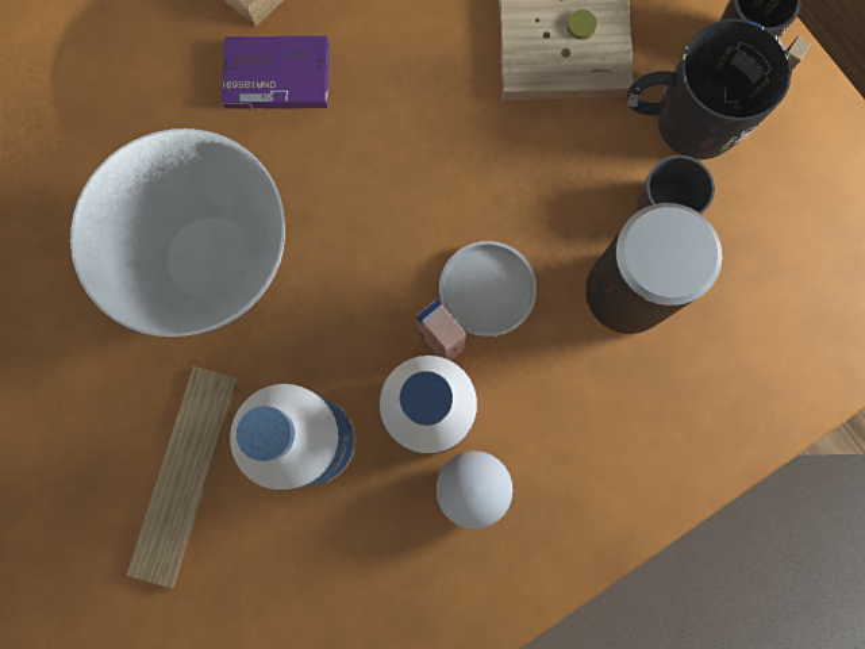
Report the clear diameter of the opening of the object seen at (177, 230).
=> 14.4 cm
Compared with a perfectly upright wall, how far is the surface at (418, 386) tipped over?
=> 90 degrees
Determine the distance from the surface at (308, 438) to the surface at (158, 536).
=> 19.7 cm
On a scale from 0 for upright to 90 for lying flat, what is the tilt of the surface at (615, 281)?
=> 0 degrees
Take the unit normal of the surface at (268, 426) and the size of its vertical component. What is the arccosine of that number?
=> 0 degrees
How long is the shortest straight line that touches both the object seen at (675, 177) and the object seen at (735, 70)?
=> 1.7 cm
